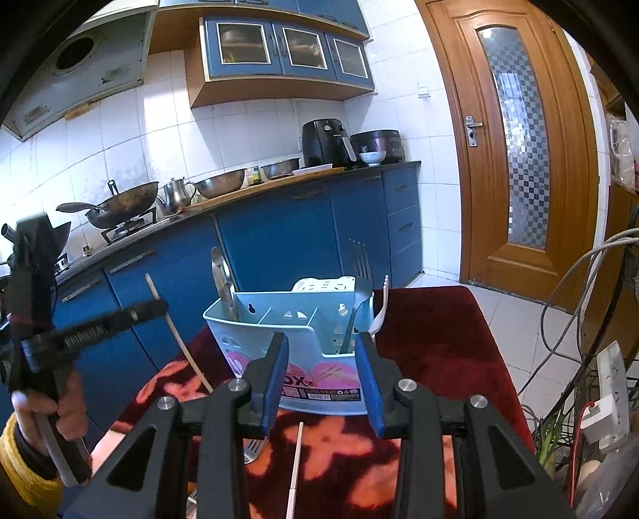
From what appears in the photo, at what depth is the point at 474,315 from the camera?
37.3 centimetres

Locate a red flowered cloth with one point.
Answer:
[435,331]

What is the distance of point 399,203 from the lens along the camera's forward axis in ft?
4.275

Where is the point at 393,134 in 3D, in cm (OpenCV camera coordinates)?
(42.5, -83.2, 120.6)

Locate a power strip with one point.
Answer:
(602,391)

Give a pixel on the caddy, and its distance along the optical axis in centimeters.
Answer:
(296, 327), 21.7 centimeters

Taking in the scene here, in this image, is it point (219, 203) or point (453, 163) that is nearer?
point (219, 203)

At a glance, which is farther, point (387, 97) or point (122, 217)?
point (387, 97)

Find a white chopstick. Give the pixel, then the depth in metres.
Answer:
(296,466), 0.201 metres

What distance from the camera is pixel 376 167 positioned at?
1077 mm

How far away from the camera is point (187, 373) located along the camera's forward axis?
363 mm

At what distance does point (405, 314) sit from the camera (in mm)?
425

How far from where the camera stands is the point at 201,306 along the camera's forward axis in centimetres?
71.5

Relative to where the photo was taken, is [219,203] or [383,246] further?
[383,246]

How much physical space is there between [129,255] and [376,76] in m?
1.714

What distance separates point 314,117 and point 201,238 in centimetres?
122.0

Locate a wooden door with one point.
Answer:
(515,151)

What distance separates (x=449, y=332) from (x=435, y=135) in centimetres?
132.9

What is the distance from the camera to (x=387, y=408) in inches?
2.79

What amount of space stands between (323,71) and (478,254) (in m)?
1.402

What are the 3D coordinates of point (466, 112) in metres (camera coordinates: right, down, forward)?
(0.805, -0.911, 0.943)

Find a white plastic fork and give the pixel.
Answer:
(378, 323)

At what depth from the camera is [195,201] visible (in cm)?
98.2
